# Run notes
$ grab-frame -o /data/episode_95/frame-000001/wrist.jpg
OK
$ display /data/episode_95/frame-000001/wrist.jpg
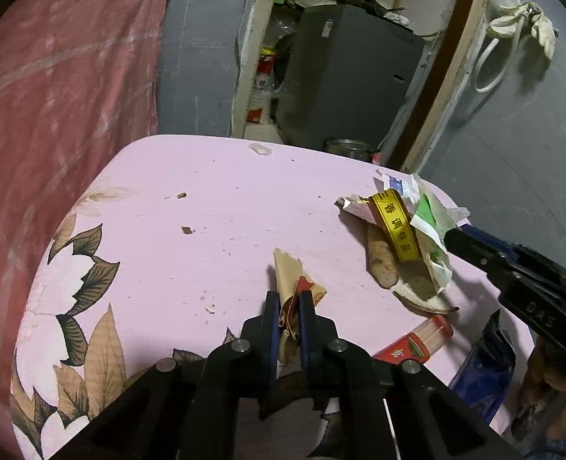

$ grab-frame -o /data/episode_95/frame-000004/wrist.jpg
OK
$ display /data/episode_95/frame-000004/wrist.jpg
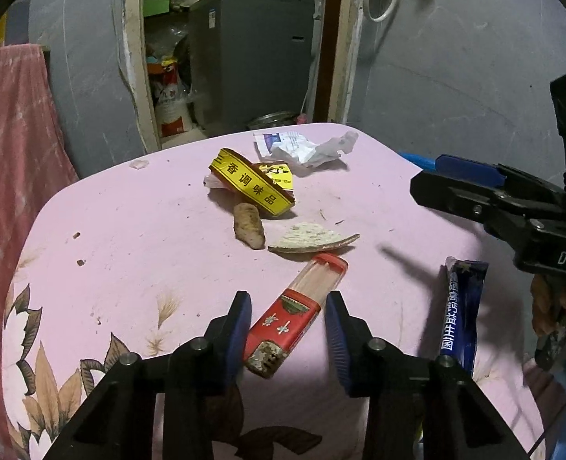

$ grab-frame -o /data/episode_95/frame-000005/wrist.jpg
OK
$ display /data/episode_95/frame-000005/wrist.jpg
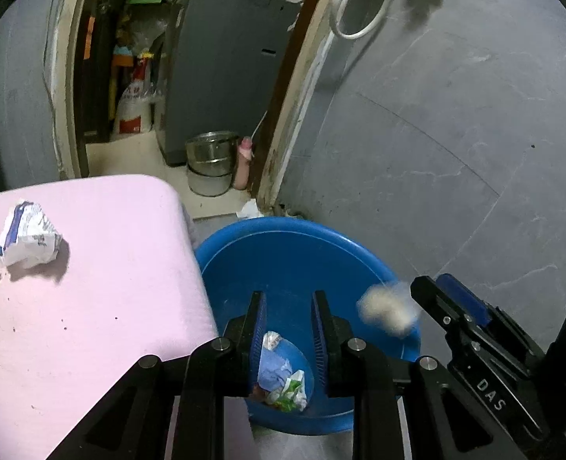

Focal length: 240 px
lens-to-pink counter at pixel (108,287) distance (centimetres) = 11.5
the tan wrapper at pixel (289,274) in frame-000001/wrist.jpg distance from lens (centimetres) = 13.1
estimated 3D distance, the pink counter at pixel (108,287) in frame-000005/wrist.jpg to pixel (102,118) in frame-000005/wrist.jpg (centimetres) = 142.9
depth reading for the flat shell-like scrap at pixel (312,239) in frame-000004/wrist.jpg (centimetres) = 15.9
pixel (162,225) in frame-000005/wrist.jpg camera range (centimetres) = 16.4
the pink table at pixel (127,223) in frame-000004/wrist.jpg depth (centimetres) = 16.5
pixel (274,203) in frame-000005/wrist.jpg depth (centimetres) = 97.3
